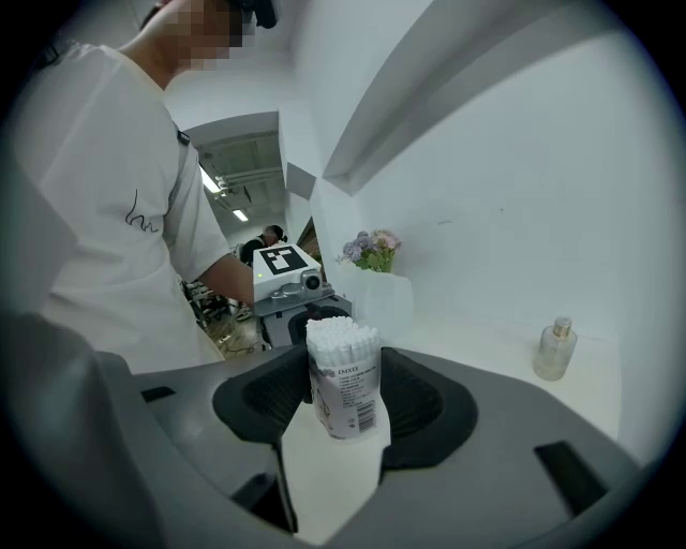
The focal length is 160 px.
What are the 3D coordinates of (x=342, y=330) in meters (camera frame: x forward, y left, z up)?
(0.098, 0.001, -0.038)

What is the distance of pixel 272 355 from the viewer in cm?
7.5

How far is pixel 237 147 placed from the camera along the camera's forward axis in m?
2.024

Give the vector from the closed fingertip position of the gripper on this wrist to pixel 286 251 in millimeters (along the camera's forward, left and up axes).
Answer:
(119, 76, 81)

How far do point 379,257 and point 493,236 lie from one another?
0.333 m

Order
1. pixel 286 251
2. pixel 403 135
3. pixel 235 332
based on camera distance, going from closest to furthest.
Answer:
pixel 286 251 < pixel 403 135 < pixel 235 332

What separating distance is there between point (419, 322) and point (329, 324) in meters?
0.475

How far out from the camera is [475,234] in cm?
36.4

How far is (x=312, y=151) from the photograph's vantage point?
884mm

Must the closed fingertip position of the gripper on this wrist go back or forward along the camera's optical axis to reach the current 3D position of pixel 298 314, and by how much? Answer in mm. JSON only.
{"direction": "forward", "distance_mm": 70}

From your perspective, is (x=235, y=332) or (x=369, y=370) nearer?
(x=369, y=370)

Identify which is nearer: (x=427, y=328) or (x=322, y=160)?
(x=427, y=328)

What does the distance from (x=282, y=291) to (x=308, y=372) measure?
4.62 inches

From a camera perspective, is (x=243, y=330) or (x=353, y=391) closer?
(x=353, y=391)

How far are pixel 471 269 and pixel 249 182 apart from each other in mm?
3889

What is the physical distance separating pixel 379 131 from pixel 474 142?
0.422 metres

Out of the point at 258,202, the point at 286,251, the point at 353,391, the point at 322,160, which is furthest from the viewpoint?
the point at 258,202

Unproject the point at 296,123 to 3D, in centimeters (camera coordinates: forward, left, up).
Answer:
(83.5, 31.8, 97.4)

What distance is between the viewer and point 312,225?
7.505ft

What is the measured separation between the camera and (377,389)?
0.299 ft

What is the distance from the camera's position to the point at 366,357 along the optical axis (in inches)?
3.51

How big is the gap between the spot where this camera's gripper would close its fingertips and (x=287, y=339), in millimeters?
62

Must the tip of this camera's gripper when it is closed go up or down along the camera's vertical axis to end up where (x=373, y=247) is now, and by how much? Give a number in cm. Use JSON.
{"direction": "up", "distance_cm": 12.8}

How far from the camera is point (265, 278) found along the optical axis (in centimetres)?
17.7

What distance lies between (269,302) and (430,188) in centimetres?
55.1

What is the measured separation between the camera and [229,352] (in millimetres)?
2211

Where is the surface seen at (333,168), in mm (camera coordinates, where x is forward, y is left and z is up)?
(835, 60, 580)
